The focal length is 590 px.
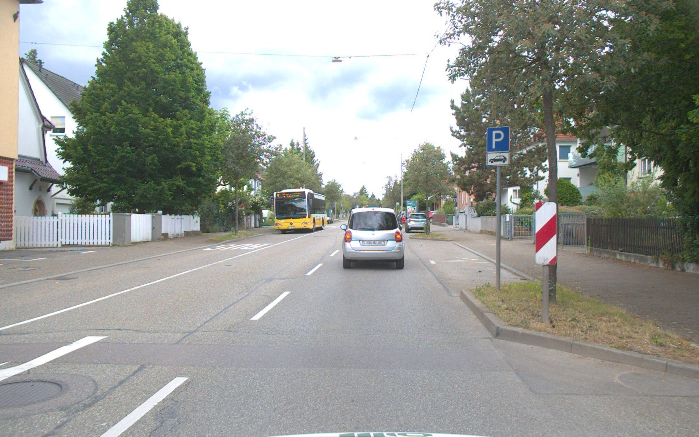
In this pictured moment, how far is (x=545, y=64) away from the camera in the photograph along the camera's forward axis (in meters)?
7.80

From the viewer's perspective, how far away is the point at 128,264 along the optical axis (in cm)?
1782

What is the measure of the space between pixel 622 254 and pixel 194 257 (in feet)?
43.9

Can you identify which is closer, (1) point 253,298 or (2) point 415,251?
(1) point 253,298

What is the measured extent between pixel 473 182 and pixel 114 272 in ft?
97.9

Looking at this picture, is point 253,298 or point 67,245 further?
point 67,245

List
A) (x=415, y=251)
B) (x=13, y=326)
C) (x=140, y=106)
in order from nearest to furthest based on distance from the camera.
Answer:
(x=13, y=326), (x=415, y=251), (x=140, y=106)

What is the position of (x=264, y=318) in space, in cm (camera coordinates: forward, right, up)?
(838, -129, -141)

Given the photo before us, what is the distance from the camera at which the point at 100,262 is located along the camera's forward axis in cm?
1767

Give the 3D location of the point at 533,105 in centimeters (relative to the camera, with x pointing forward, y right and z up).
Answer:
(937, 285, 166)

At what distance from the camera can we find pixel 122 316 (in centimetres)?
868

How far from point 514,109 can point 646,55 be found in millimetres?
2396

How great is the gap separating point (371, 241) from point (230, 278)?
11.9ft

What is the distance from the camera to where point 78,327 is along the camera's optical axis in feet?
25.6

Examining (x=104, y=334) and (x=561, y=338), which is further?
(x=104, y=334)

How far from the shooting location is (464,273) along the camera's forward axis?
561 inches

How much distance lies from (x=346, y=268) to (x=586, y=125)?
687cm

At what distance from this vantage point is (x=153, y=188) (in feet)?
93.0

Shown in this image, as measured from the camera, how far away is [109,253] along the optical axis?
2067 centimetres

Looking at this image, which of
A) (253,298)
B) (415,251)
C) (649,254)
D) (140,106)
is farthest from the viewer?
(140,106)

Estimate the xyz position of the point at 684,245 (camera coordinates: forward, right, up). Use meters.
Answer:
(13.43, 7.53, -0.67)

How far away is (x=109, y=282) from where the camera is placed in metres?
13.1

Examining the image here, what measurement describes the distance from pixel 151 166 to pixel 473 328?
24.6 metres
